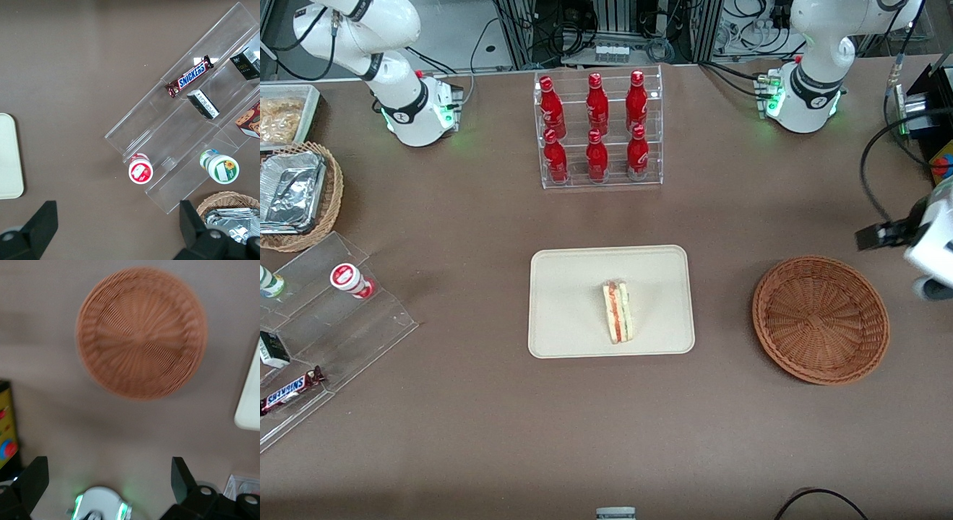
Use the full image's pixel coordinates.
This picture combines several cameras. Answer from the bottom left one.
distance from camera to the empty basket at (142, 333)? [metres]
around 0.517 m

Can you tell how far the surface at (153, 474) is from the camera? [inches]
around 26.9 in

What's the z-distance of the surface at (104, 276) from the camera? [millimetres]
around 483 mm

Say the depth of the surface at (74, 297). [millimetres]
around 507 mm

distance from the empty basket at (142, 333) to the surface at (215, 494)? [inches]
around 18.0 in

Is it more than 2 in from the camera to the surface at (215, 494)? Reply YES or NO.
YES

